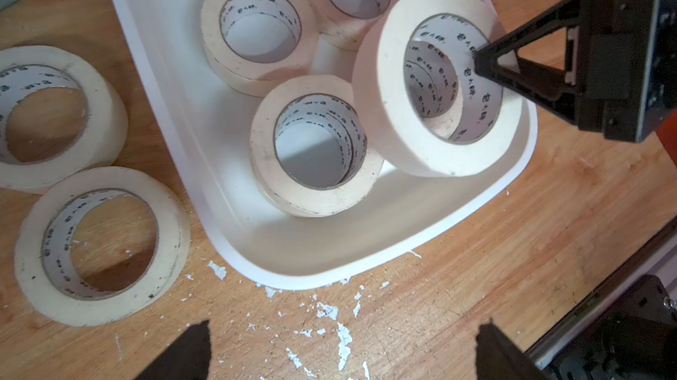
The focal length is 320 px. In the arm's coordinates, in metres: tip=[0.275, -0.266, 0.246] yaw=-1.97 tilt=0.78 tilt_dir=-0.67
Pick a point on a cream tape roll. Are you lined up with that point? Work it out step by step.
Cream tape roll: at (441, 17)
Where the gripper would land, going straight down: (289, 291)
Offset right in the picture: about 0.093 m
Offset up in the picture: about 0.174 m
Picture right, in the arm's axes = (cos(yaw), sin(yaw)) = (cos(-1.97), sin(-1.97)) = (-0.389, -0.921)
Picture up, in the arm's axes = (-sin(yaw), cos(yaw)) = (0.921, -0.389)
Move = offset right * picture right + offset up * picture up = 0.093 * (-0.389, -0.921) + 0.174 * (0.921, -0.389) = (0.124, -0.153) m
New position = tip + move = (0.275, -0.266) + (0.124, -0.153) = (0.399, -0.419) m
Distance to move = sqrt(0.124^2 + (-0.153)^2) = 0.197 m
Lined up (within 0.02 m)? 0.197 >= 0.02, so no
